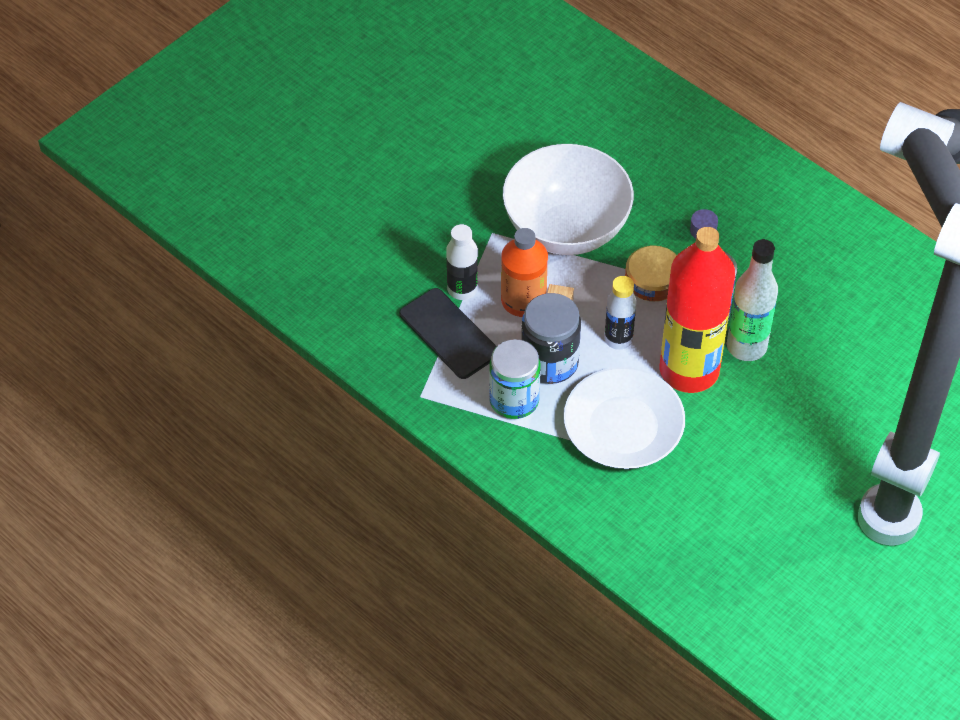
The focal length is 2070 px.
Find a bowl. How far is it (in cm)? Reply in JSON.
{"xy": [568, 197], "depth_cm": 320.2}
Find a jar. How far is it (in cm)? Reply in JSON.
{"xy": [514, 379], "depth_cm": 289.2}
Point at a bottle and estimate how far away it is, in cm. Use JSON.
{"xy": [697, 314], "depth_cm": 284.5}
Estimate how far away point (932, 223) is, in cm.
402.6
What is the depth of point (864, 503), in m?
2.854
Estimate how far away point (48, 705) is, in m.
3.448
